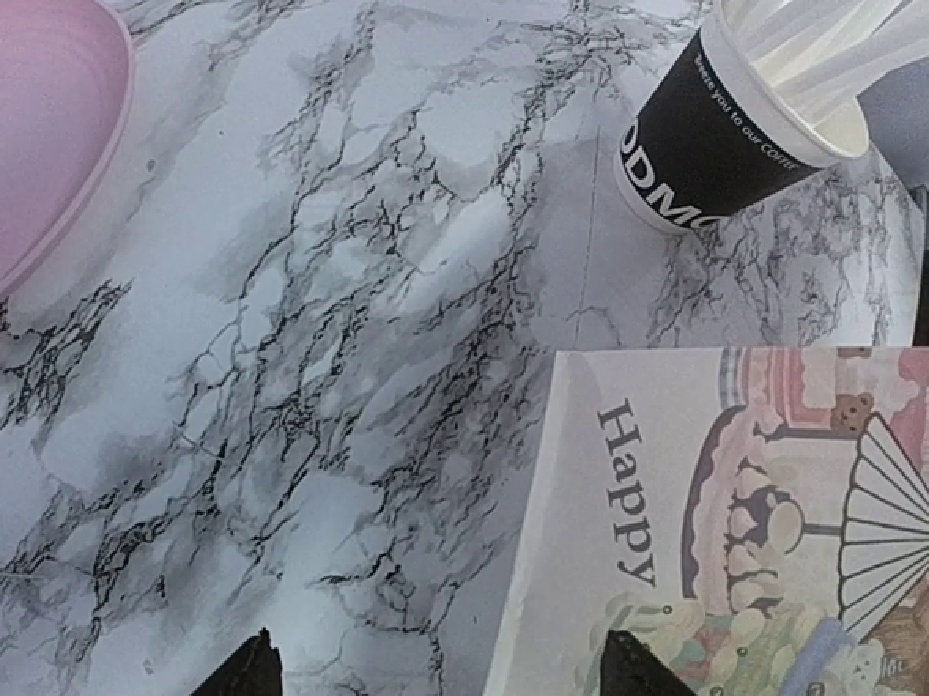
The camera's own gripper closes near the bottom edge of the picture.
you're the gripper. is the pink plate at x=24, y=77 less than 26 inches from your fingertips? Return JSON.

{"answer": true}

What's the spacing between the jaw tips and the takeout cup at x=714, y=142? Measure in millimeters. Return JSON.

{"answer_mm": 208}

